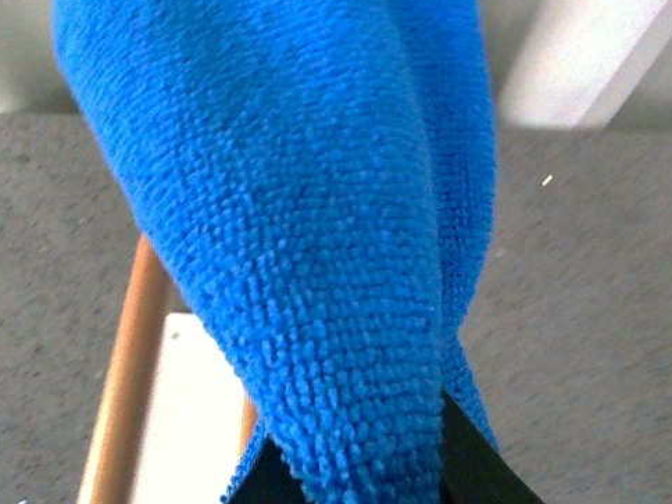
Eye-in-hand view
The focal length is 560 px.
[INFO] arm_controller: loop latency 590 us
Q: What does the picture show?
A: A fuzzy blue cloth hangs down to the dark gripper at the bottom edge, above a speckled dark-grey surface with an orange-brown bar and a pale flat area on the left.
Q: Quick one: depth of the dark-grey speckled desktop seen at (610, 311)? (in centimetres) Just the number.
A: 33.8
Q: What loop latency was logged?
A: The logged loop latency was 590 us.
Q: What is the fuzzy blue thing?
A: It looks like a soft terry towel or cloth.
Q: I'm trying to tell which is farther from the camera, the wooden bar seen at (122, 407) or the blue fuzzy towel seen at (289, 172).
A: wooden bar
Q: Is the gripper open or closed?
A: Closed on the cloth, it seems.
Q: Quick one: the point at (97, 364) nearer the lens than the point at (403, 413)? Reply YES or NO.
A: NO
